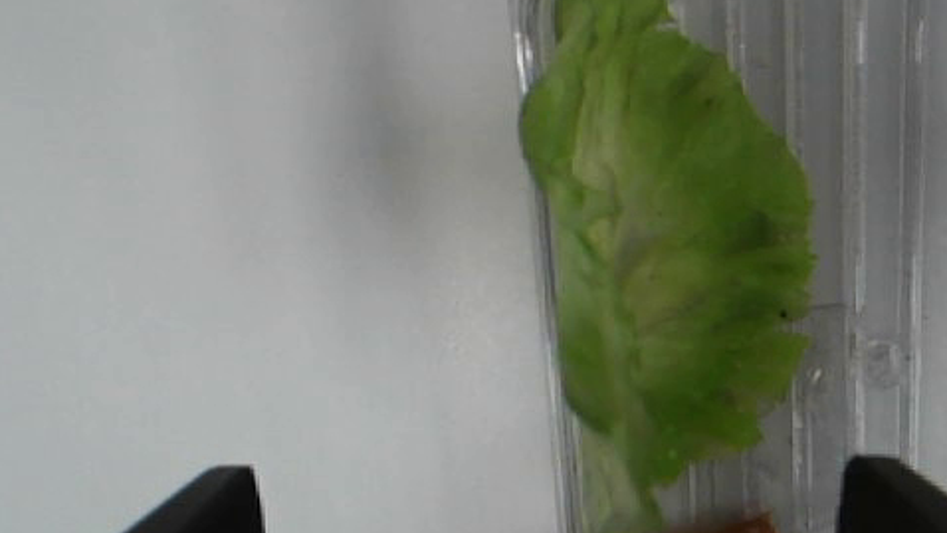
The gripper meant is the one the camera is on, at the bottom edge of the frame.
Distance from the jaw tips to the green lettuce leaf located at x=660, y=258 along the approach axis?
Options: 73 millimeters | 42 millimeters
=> 73 millimeters
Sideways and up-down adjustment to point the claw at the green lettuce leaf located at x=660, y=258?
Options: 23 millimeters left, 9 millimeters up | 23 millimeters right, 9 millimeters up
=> 23 millimeters right, 9 millimeters up
